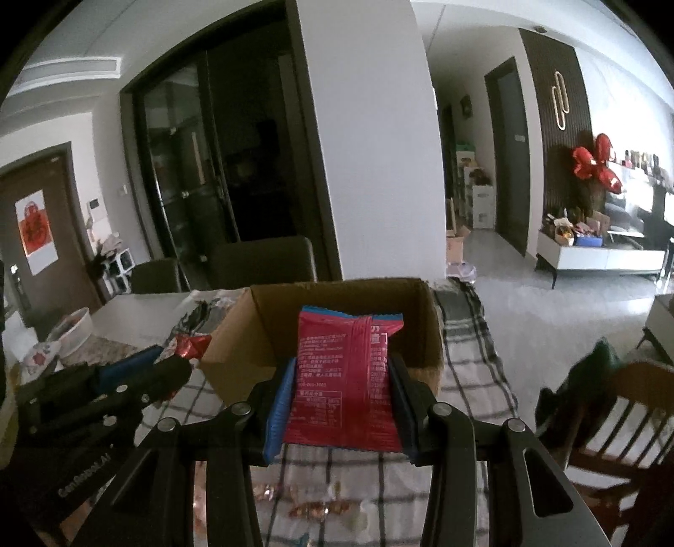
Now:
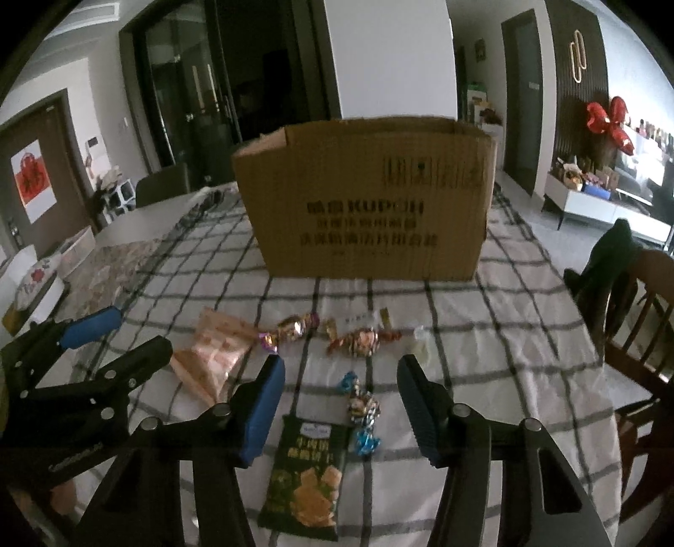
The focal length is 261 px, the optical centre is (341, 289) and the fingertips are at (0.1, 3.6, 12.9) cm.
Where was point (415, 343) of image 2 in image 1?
[359, 514]
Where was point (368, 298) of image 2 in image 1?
[327, 468]
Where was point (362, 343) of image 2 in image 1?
[314, 516]
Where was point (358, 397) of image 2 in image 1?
out of view
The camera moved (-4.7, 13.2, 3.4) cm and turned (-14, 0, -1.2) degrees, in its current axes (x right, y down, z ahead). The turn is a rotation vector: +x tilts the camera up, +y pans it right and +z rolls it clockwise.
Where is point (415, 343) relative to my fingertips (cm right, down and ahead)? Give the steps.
Match in image 1: (359, 514)
Lens distortion: too large to triangulate
Estimated depth ≈ 20.3 cm
Right of the camera ≈ 6.1 cm
Down from the camera ≈ 4.3 cm
Offset = (right, down, depth) − fingertips = (6.1, 4.3, 20.3) − (0.1, 3.6, 12.9) = (6.0, 0.7, 7.4) cm
Between the fingers? no
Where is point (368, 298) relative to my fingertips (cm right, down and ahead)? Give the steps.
Match in image 1: (327, 468)
Lens distortion: too large to triangulate
Estimated depth ≈ 26.0 cm
Right of the camera = (x − centre x) × depth ÷ focal length = (368 − 341) × 26.0 ÷ 261 = 2.7 cm
Down from the camera = (y − centre y) × depth ÷ focal length = (298 − 289) × 26.0 ÷ 261 = 0.9 cm
Offset = (right, down, depth) − fingertips = (2.7, 0.9, 26.0) − (0.1, 3.6, 12.9) = (2.6, -2.7, 13.1) cm
Between the fingers? no
